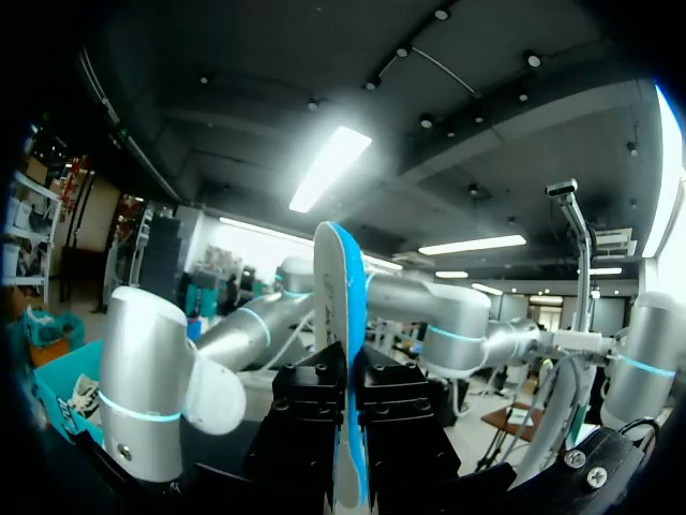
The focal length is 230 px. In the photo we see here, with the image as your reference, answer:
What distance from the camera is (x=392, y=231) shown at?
4702mm

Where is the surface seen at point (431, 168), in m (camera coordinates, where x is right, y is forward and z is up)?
(0.895, 2.202, 1.024)

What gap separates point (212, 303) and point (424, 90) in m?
2.699

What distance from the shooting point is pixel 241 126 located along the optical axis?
7.206 feet

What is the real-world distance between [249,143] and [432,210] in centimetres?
295.2

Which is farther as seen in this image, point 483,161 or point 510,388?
point 510,388

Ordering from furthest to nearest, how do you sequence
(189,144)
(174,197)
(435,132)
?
(174,197) → (189,144) → (435,132)

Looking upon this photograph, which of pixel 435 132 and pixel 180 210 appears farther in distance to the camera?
pixel 180 210

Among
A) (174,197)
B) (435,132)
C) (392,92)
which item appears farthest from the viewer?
(174,197)

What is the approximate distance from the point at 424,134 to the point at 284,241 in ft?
11.688

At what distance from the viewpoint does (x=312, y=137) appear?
8.223 feet

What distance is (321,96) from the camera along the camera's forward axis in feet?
6.003

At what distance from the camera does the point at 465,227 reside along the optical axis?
11.681ft

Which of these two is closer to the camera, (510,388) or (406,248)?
(510,388)

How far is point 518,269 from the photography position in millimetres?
4347

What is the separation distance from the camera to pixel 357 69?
56.65 inches

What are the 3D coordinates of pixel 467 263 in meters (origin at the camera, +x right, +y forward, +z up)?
(2.891, 4.991, -0.003)

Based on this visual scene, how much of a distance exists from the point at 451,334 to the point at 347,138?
1.737 meters

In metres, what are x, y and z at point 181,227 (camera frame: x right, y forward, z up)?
(-1.356, 1.457, 0.286)

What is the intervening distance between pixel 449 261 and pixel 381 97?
417.8 cm

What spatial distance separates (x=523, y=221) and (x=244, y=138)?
4464mm

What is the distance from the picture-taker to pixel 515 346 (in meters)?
0.462

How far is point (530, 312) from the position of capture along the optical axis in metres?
3.913
